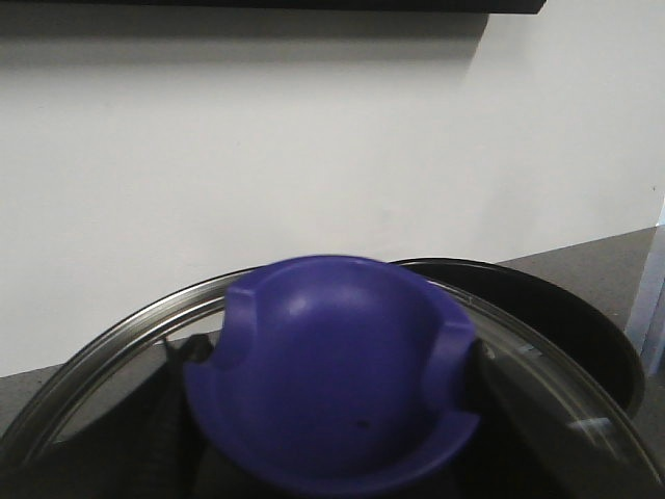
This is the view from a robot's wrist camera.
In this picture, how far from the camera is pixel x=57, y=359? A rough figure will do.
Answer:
47 centimetres
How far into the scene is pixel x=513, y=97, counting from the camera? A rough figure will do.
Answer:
57 centimetres
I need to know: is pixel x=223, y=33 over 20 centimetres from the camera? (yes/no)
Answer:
yes
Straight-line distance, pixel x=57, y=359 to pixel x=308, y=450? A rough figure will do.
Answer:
45 centimetres
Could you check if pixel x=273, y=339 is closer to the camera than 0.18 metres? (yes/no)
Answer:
yes
